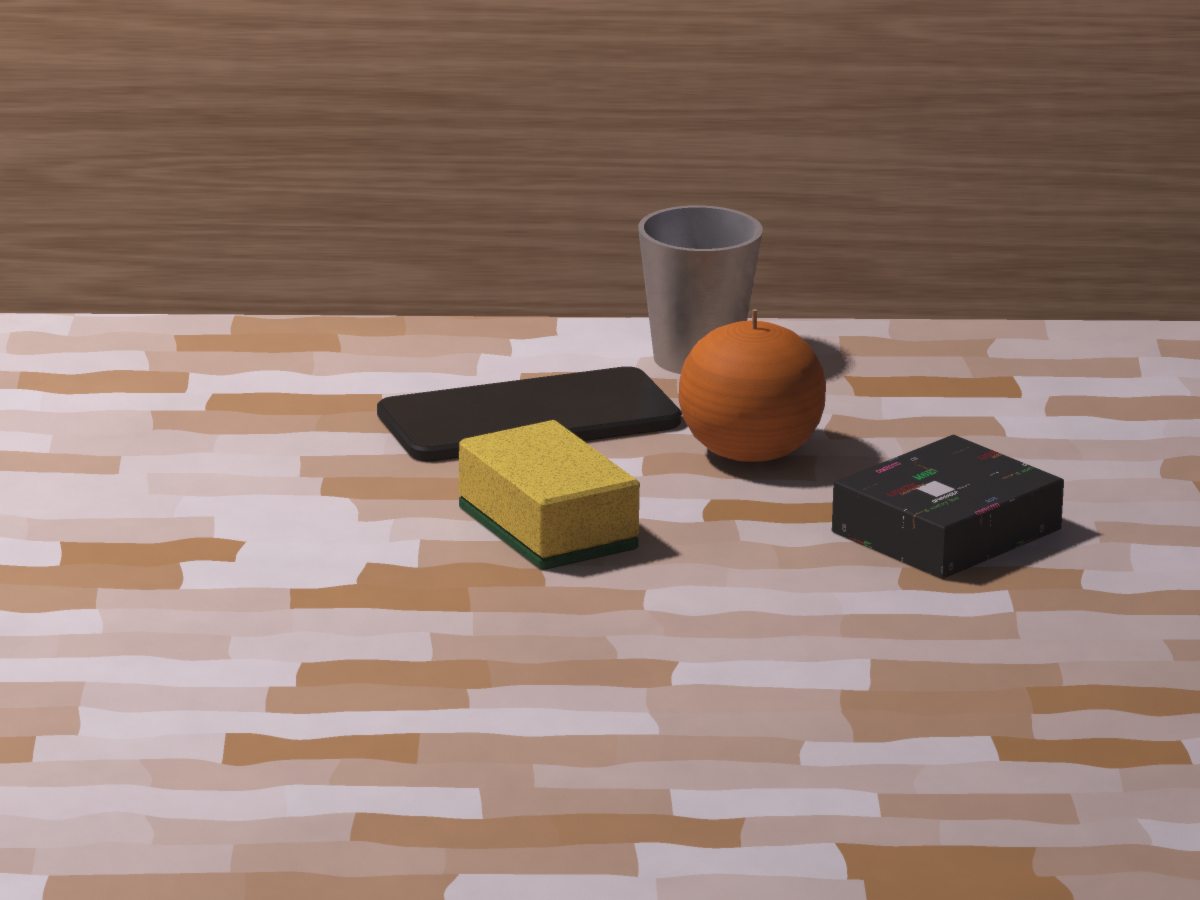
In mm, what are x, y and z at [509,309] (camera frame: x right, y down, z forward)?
(-55, -85, 3275)

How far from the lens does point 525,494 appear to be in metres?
2.647

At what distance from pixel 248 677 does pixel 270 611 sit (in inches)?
2.85

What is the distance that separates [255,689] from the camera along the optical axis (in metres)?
2.523

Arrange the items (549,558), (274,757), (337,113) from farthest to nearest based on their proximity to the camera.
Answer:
1. (337,113)
2. (549,558)
3. (274,757)

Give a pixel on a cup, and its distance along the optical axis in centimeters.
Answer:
(696, 275), 284.4 centimeters

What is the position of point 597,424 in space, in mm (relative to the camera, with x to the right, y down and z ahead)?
(-1, -13, 2794)

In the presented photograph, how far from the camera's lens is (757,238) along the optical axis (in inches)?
112.37

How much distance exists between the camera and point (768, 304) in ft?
10.754

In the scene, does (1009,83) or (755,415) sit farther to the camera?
(1009,83)

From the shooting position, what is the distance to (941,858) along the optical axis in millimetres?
2382

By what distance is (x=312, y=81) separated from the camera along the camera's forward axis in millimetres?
3213

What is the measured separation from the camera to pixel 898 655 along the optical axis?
8.427 ft

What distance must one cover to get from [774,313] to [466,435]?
53.7 centimetres

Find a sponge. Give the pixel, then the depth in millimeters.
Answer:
(548, 494), 2641 millimeters

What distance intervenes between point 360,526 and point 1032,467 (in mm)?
338

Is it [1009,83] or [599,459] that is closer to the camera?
[599,459]

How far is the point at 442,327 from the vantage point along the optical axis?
9.618 feet

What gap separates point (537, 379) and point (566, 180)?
415 millimetres
